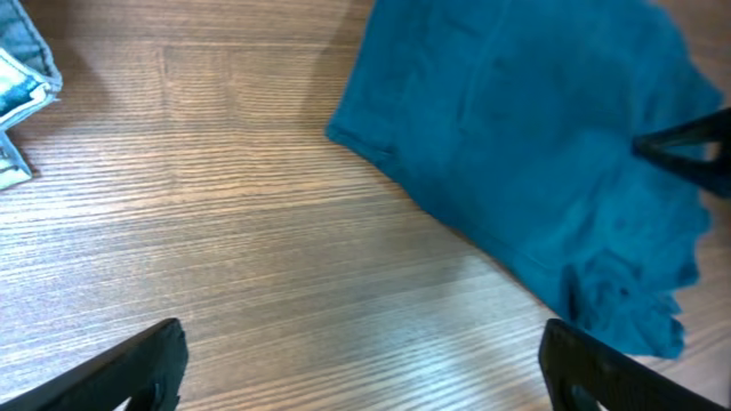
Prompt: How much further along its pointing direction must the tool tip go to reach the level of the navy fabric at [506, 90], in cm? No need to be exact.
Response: 27

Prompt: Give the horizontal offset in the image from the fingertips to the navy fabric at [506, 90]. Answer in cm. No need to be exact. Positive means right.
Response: 12

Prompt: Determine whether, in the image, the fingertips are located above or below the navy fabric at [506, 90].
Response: below

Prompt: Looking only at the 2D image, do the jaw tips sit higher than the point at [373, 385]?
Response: yes

